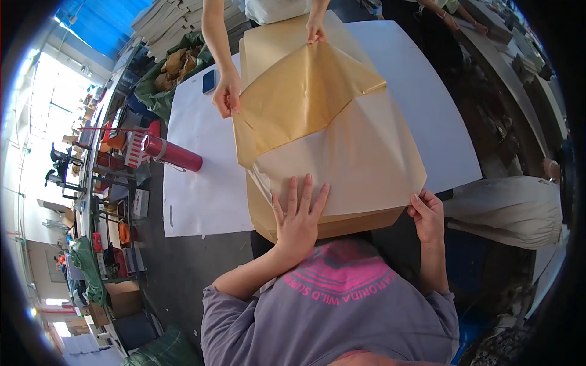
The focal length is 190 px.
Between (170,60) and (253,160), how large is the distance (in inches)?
55.16

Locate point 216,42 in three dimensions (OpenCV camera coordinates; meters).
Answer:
(-0.180, -0.345, 0.342)

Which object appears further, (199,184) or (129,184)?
(129,184)

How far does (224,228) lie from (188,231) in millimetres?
175

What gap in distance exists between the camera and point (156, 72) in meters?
1.09

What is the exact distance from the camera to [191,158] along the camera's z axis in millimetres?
616

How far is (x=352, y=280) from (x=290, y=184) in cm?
20.8

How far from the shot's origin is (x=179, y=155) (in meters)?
0.55

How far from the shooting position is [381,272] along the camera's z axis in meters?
0.27

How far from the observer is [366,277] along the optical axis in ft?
0.88

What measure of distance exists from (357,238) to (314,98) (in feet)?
1.34

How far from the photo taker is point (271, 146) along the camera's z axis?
0.37 m

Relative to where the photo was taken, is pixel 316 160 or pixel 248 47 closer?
pixel 316 160

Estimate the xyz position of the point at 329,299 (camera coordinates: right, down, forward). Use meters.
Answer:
(0.061, 0.177, 0.238)

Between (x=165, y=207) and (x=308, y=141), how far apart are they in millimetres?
662

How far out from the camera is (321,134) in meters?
0.41

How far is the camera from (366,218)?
40.7cm

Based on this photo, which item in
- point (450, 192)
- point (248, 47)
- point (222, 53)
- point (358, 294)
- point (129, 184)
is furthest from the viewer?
point (129, 184)

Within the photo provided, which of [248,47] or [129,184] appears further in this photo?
[129,184]

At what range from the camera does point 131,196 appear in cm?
172.2

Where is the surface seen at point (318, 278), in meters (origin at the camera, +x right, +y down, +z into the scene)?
(0.048, 0.159, 0.277)

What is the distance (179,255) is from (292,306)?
1705mm

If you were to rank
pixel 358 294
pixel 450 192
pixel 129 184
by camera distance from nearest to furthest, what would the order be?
pixel 358 294
pixel 450 192
pixel 129 184
